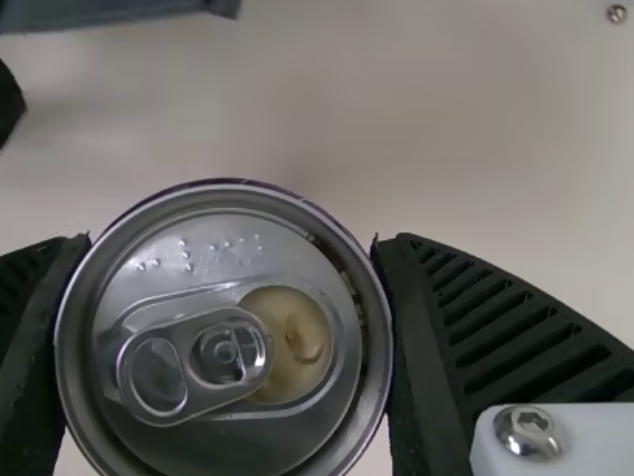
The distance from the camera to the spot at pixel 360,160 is 36.3 centimetres.
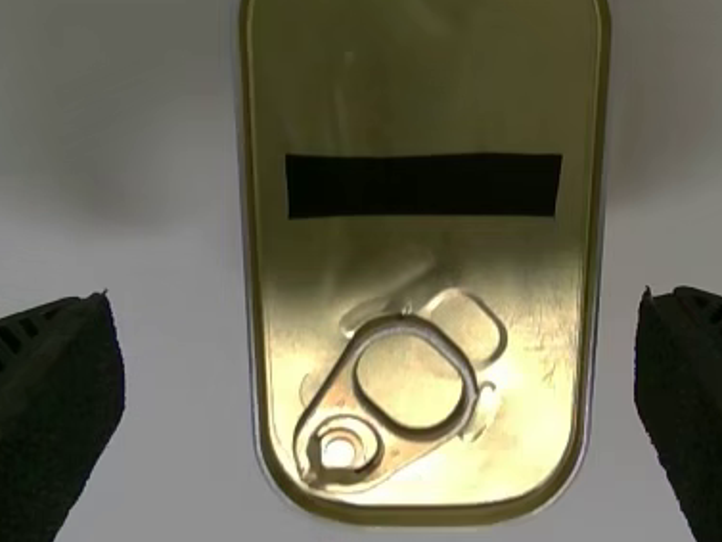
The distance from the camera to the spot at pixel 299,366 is 12.8 centimetres.
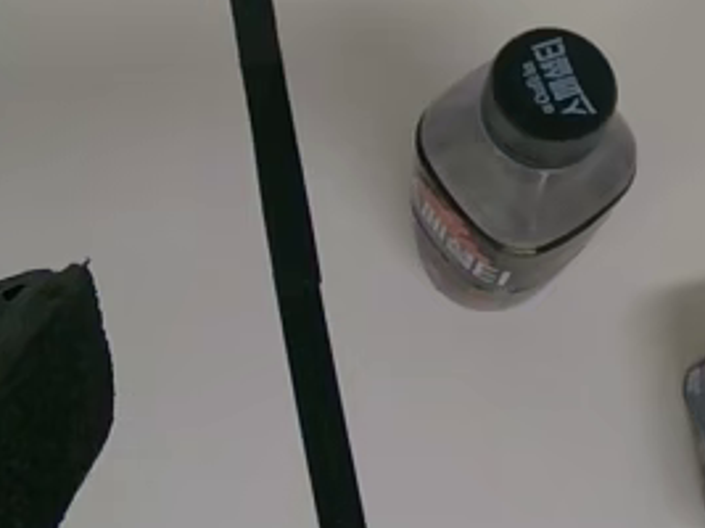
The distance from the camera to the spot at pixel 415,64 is 48.4 centimetres.
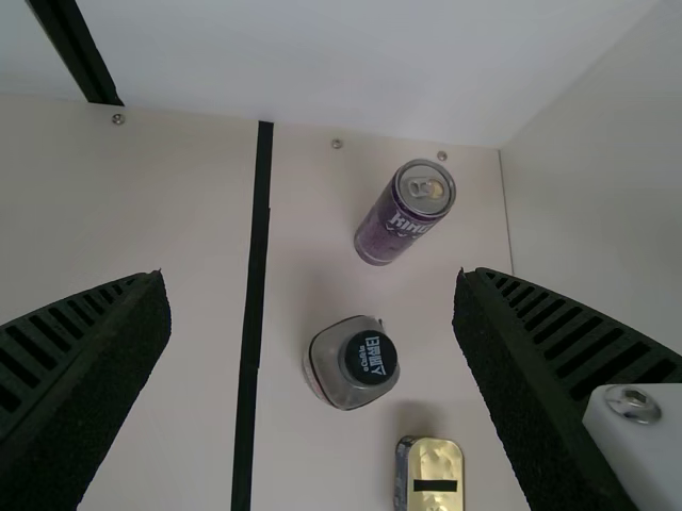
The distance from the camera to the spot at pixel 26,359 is 7.5 centimetres.
